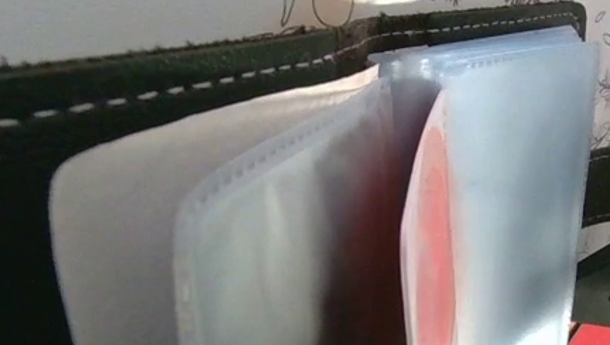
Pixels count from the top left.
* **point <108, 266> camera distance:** 7.5 cm
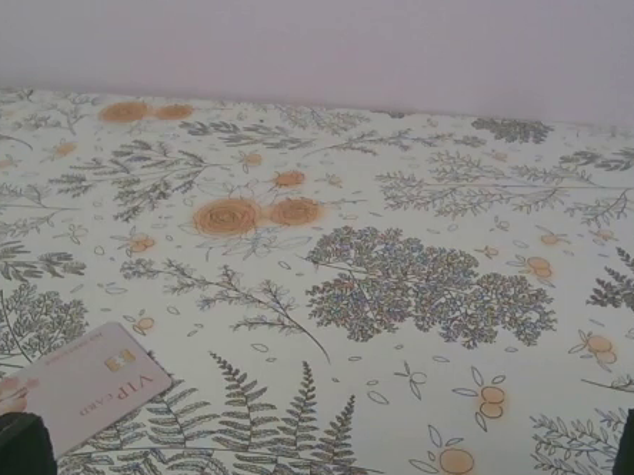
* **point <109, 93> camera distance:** 52.6 cm
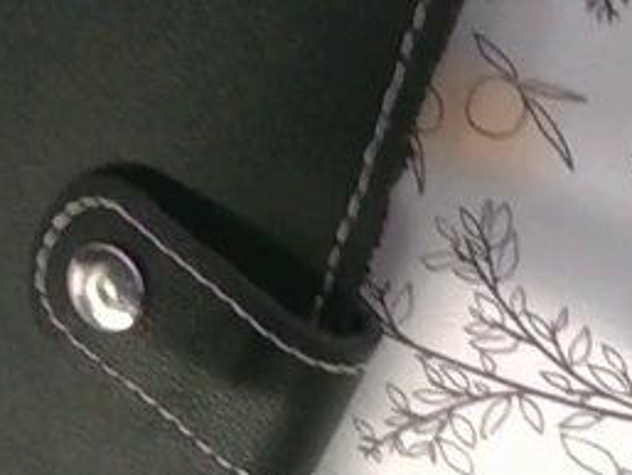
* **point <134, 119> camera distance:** 11.8 cm
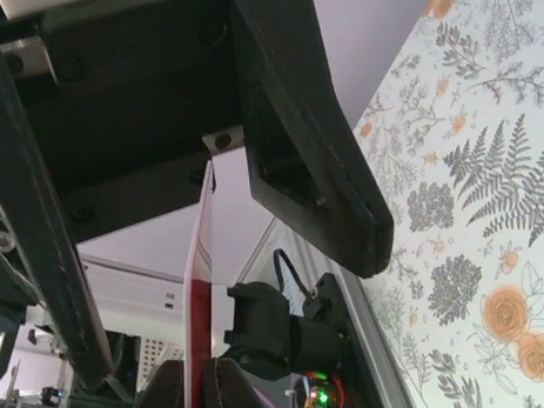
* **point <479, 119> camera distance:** 49.6 cm
